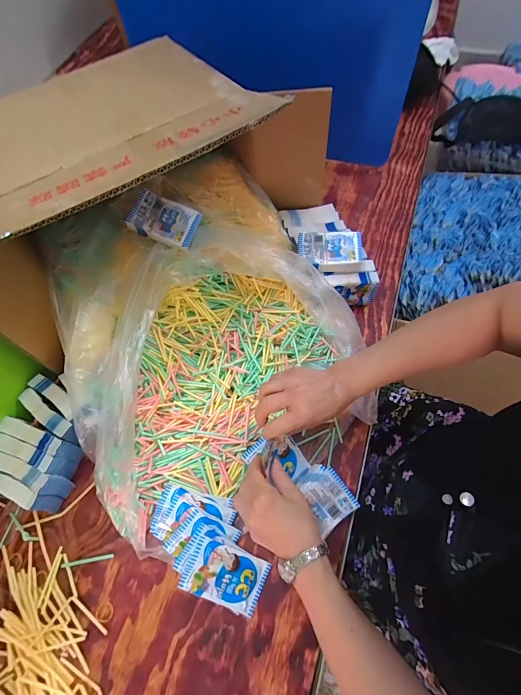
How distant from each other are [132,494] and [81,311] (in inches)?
10.40

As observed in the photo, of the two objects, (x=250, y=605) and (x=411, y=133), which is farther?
(x=411, y=133)

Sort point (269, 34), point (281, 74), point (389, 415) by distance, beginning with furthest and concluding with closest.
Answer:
1. point (281, 74)
2. point (269, 34)
3. point (389, 415)

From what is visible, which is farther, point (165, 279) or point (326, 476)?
point (165, 279)

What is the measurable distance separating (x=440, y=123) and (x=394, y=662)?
1.131 meters

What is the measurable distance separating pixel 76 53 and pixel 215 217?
1218mm

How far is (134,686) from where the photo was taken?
1.300ft

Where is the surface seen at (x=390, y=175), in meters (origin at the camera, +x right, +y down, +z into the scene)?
(0.304, -0.399, 0.758)

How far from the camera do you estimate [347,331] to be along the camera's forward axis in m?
0.487

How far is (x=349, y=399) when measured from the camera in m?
0.404

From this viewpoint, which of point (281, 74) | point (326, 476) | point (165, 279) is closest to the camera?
point (326, 476)

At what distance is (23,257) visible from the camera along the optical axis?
45.7 centimetres

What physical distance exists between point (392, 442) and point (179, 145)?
1.762ft

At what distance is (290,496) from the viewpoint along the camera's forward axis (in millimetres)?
384

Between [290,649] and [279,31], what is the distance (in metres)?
1.031

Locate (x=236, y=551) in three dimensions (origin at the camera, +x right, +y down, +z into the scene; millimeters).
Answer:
(-32, 270, 432)

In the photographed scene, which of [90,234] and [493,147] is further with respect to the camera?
[493,147]

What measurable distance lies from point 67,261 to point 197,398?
309 mm

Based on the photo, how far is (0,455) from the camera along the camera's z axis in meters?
0.456

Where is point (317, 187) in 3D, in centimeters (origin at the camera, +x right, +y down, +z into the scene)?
(10.9, -30.9, 63.0)

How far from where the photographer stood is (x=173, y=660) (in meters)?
0.407

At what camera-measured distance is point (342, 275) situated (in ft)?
1.818

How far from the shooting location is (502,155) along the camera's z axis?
866mm
